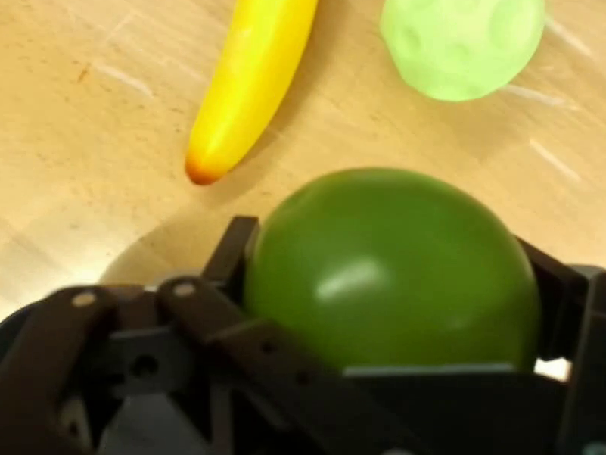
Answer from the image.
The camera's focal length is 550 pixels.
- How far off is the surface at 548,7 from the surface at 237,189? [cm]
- Close to 18.3 cm.
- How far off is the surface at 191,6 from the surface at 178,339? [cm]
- Close to 25.2 cm.
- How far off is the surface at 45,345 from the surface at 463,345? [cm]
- Close to 8.1 cm.
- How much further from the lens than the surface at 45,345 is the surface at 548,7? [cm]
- I'd say 17.9 cm.
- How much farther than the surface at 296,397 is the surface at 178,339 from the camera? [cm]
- Roughly 2.8 cm.
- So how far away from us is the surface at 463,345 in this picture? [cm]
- Its depth is about 11.6 cm.
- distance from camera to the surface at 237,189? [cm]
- It's 32.0 cm away.
